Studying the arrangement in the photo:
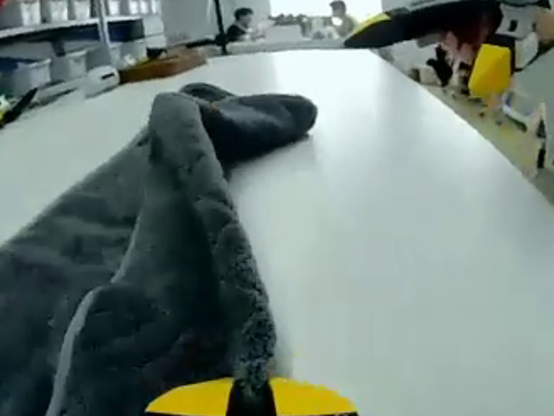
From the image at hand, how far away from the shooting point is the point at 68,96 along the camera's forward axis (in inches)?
42.78

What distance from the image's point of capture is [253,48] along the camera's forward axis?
2.840 meters

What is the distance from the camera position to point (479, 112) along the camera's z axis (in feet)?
12.477

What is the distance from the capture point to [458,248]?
0.638 feet

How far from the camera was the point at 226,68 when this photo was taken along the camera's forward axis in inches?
43.18

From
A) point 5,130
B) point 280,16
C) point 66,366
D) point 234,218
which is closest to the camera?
point 66,366

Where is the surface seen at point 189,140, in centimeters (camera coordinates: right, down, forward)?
(-5.0, -3.9, 20.0)

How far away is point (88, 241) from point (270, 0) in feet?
20.039

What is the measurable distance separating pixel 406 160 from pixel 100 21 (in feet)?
11.581

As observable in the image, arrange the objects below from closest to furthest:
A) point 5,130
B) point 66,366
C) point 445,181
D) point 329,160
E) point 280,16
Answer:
point 66,366, point 445,181, point 329,160, point 5,130, point 280,16

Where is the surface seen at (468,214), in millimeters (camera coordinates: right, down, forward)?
(136, 4, 226)

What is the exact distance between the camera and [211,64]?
1.277 m

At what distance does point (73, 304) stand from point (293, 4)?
6105mm

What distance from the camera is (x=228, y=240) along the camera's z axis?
0.494 ft

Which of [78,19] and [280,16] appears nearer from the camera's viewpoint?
[78,19]

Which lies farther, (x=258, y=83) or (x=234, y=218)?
(x=258, y=83)

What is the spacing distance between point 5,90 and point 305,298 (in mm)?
3196

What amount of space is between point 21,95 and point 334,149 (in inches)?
115.76

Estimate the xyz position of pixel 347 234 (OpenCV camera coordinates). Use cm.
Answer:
(4.3, 1.6, 21.5)

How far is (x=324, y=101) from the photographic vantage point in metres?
0.541

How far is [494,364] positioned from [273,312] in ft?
0.343

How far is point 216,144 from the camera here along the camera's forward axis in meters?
0.303
